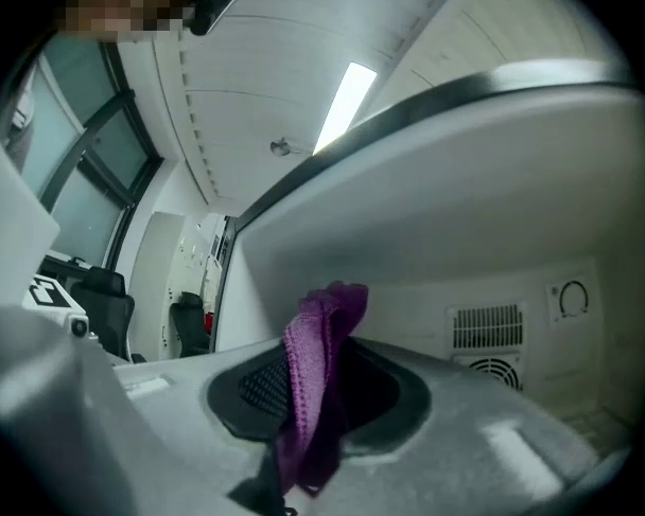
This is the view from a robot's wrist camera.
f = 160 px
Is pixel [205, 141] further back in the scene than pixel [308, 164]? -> yep
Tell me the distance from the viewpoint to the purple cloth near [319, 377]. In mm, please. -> 82 mm
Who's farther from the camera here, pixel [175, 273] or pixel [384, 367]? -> pixel [175, 273]
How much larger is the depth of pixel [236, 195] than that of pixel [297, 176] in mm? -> 2417 mm
